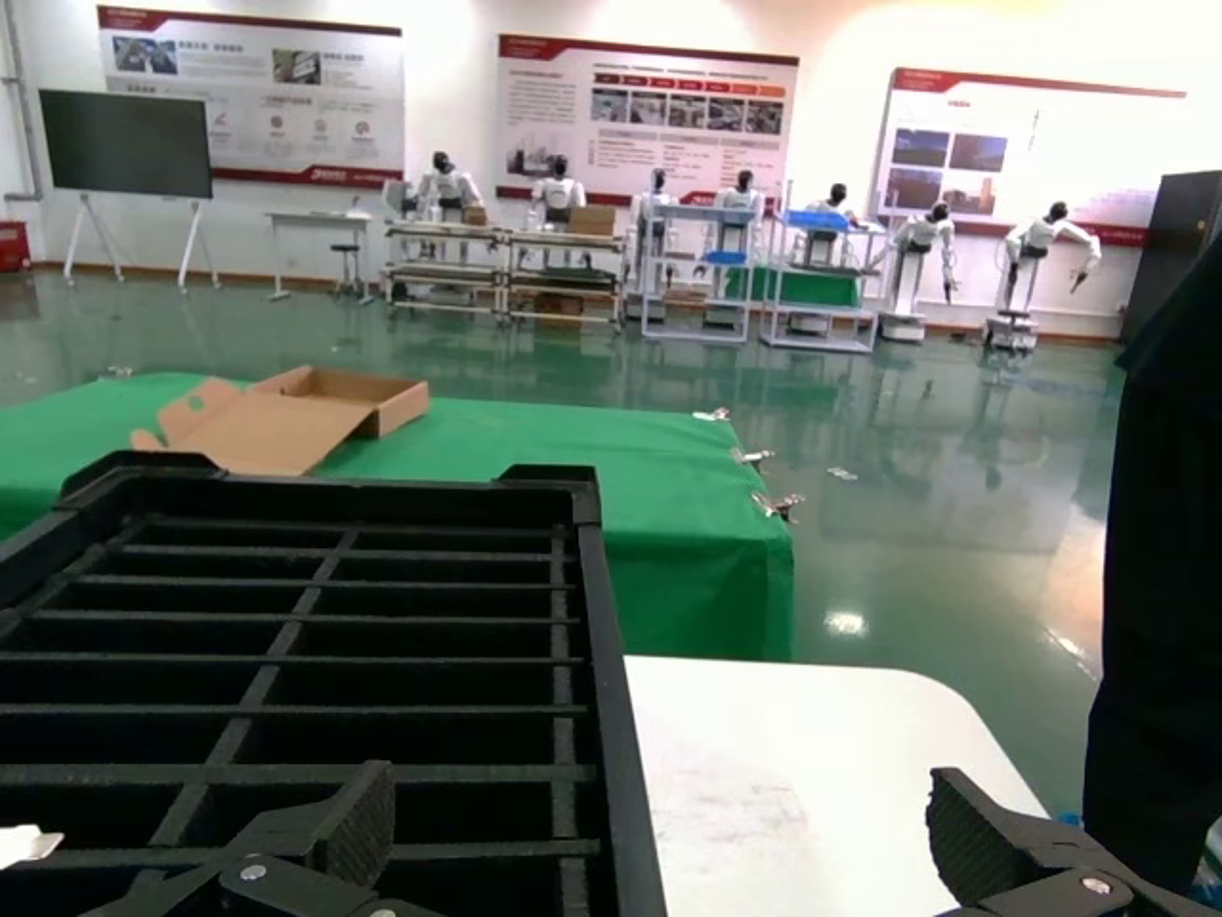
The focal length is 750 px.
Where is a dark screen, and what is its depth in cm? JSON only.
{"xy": [125, 144], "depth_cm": 673.6}
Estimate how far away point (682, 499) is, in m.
1.03
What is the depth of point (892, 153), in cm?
754.9
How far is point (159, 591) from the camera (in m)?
0.42
